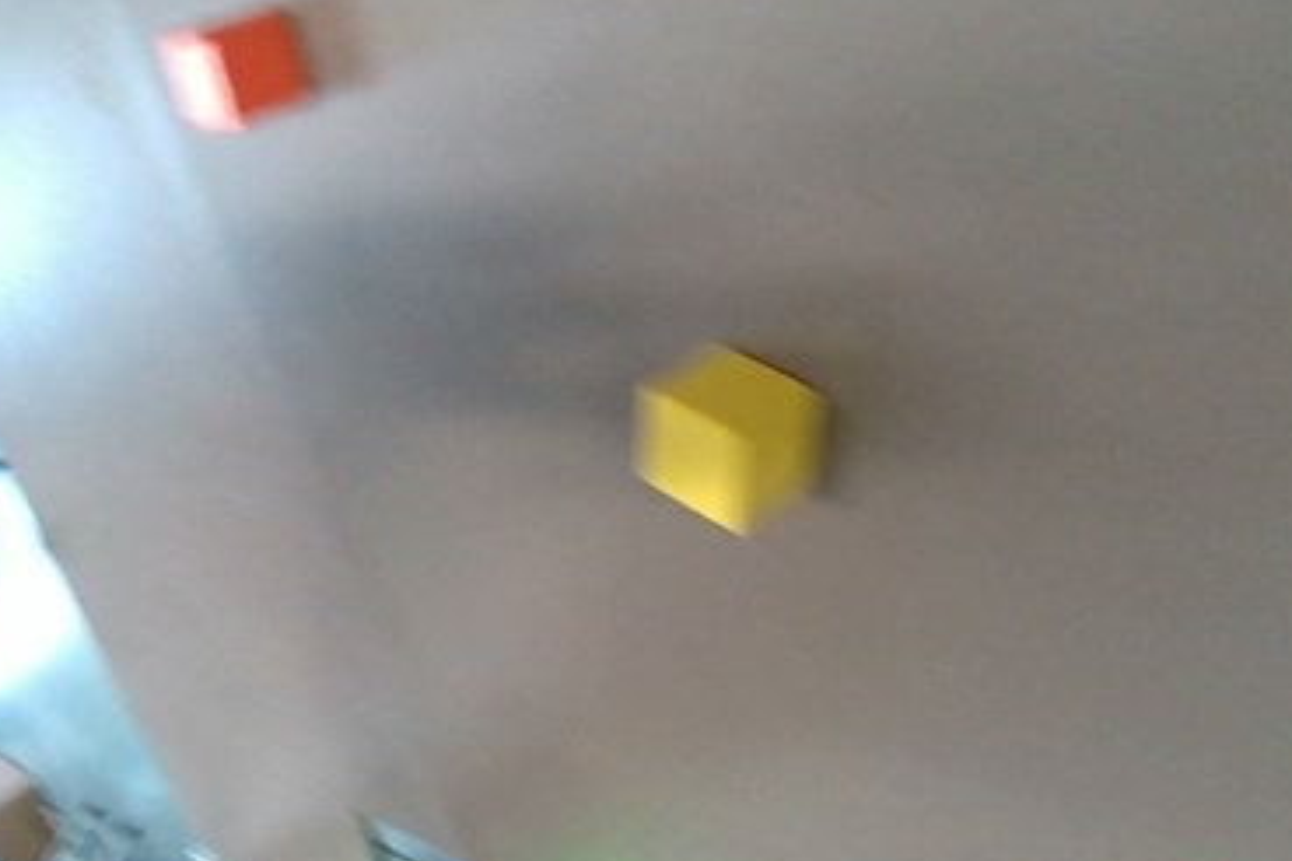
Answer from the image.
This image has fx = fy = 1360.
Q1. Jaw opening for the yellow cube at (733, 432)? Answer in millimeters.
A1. 83 mm

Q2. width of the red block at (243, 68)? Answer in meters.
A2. 0.051 m

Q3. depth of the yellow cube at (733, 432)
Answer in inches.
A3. 20.8 in

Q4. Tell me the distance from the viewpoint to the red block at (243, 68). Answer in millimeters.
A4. 707 mm

